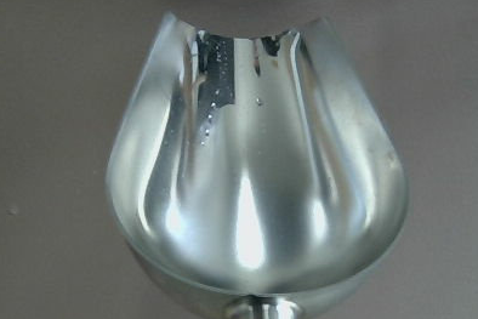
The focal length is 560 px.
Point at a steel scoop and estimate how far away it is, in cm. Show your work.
Location: (256, 180)
Endpoints: (165, 290), (405, 187)
Size in pixels = sqrt((405 - 165)**2 + (290 - 187)**2) = 261 px
Actual size ~ 6.9 cm
Depth = focal length * actual size / size in pixels = 560 * 6.9 / 261 = 14.8 cm
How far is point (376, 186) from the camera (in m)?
0.148
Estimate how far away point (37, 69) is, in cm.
38.5
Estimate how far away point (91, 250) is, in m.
0.377
